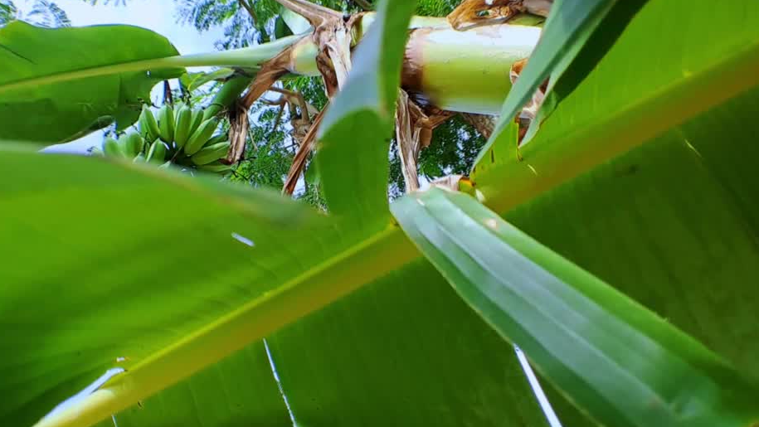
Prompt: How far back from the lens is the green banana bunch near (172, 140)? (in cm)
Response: Close to 211.9 centimeters.

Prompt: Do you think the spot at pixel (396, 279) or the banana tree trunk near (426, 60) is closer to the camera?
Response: Looks like the spot at pixel (396, 279).

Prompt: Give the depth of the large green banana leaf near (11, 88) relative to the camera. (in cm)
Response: About 156.8 centimeters.

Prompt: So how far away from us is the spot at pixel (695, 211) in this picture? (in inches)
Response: Its depth is about 32.4 inches.

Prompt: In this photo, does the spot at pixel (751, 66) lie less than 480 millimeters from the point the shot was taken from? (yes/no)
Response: no

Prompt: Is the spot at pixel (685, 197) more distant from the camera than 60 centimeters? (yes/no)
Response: yes

